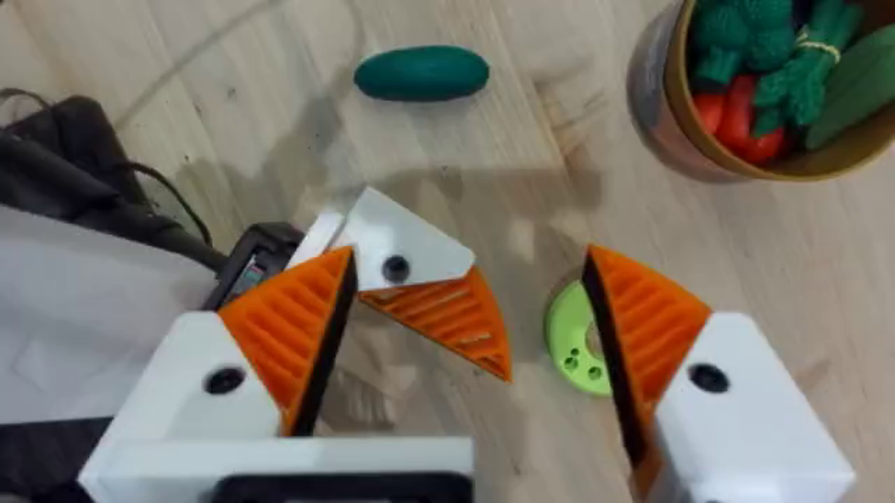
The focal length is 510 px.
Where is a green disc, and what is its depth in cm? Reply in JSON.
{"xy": [576, 336], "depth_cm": 36.4}
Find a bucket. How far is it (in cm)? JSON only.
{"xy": [727, 97], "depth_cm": 31.0}
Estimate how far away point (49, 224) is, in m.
0.146
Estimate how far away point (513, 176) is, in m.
0.369
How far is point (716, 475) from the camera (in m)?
0.089
